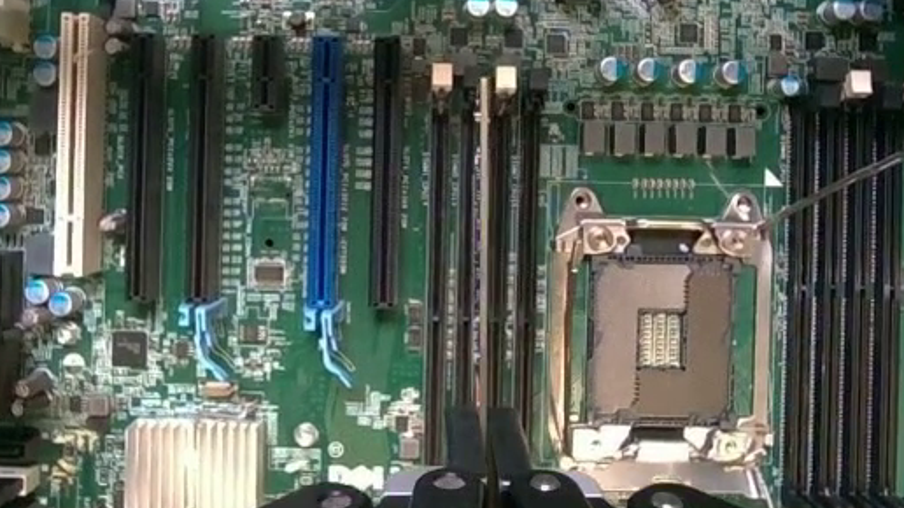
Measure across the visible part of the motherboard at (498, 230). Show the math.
Actual size ≈ 31.0 cm
Endpoints: (0, 240), (900, 223)
Apparent size = √((900 - 0)² + (240 - 223)²) = 900 px
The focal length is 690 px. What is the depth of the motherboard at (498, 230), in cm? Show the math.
Distance = focal length · actual size / apparent size = 690 · 31.0 / 900 = 23.8 cm
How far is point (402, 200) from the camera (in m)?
0.238
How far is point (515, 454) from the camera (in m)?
0.114
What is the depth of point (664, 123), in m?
0.237
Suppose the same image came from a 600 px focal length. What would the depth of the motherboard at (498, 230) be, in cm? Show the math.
Distance = focal length · actual size / apparent size = 600 · 31.0 / 900 = 20.7 cm
